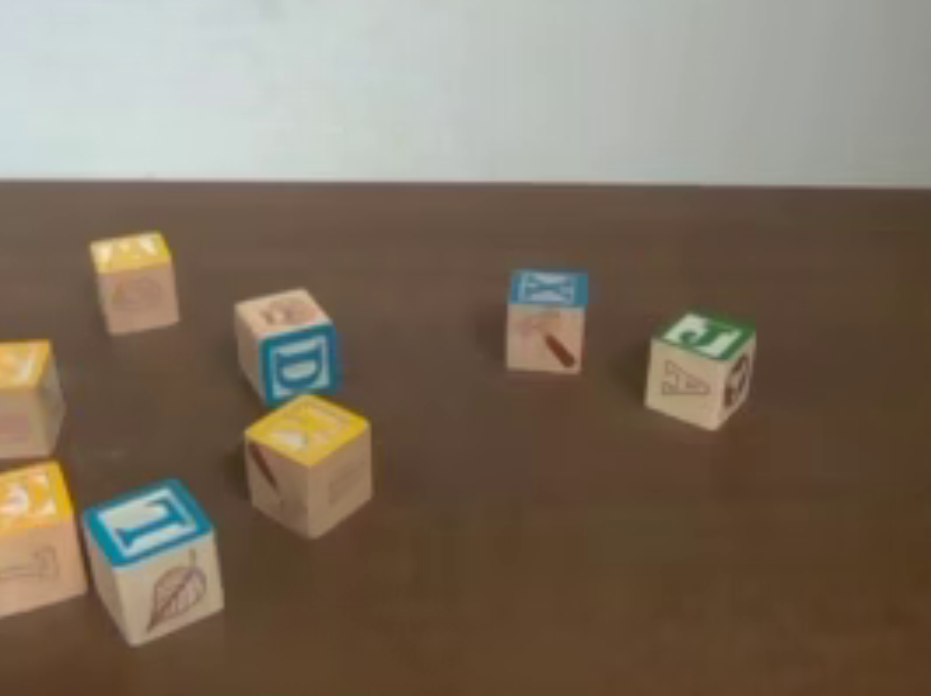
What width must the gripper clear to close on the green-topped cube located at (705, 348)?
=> approx. 3.7cm
